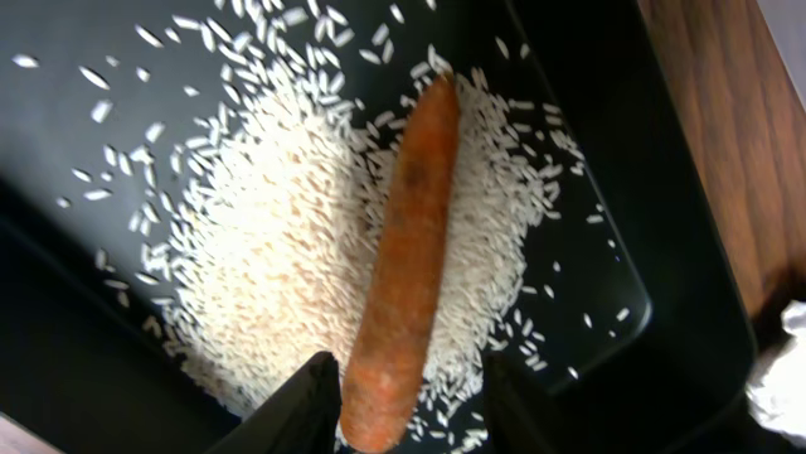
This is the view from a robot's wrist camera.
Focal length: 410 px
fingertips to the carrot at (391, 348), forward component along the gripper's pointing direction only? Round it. 0.03 m
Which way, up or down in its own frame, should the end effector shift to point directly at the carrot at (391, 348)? down
